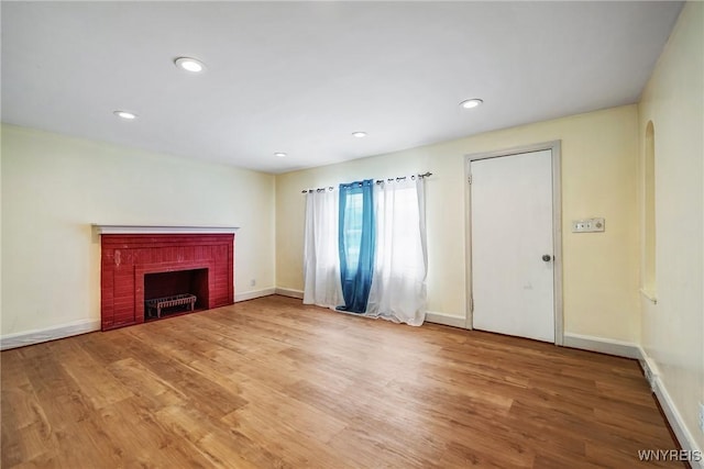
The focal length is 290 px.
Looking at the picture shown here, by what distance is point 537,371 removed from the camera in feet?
7.82

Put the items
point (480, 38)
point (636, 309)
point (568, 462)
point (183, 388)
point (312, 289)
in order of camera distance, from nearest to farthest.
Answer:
point (568, 462)
point (480, 38)
point (183, 388)
point (636, 309)
point (312, 289)

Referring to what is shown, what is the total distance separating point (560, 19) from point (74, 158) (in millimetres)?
4742

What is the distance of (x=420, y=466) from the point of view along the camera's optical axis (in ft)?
4.69

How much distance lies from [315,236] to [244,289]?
5.25ft

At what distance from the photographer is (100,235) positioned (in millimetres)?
3508

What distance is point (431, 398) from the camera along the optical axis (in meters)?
2.03

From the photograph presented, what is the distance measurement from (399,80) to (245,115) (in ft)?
5.00

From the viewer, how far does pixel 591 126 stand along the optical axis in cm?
276

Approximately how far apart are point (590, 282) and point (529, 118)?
172 centimetres

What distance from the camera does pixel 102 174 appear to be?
357 centimetres

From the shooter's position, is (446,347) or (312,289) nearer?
(446,347)

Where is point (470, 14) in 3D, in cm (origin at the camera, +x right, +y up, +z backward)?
(62, 116, -151)

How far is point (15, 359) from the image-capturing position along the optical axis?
267cm

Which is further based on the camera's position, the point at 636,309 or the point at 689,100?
the point at 636,309

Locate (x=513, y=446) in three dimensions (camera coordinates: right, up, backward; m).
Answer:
(0.87, -1.15, -1.55)

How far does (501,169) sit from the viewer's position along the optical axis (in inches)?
127

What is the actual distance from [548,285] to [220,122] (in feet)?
12.4

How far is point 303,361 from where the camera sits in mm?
2609

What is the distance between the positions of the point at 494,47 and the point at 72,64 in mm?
2755

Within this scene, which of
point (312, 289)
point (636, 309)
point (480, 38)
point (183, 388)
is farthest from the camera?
point (312, 289)

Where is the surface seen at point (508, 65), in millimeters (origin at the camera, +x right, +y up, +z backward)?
(1074, 1161, -1968)

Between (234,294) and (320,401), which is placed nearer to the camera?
(320,401)
